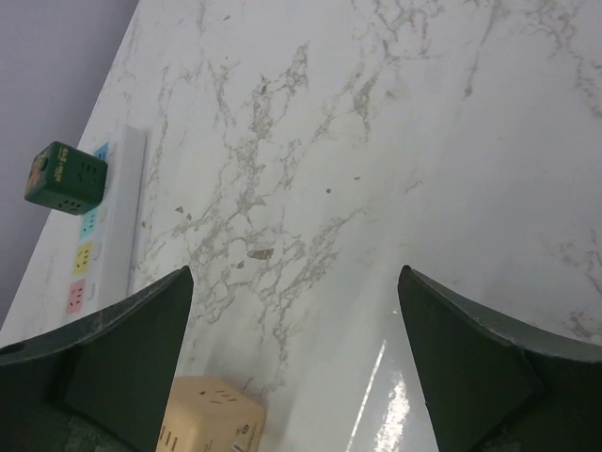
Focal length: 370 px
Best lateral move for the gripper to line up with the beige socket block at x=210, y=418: left.
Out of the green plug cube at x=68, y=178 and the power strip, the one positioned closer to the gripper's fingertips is the power strip.
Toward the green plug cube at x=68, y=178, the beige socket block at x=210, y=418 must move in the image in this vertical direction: up.
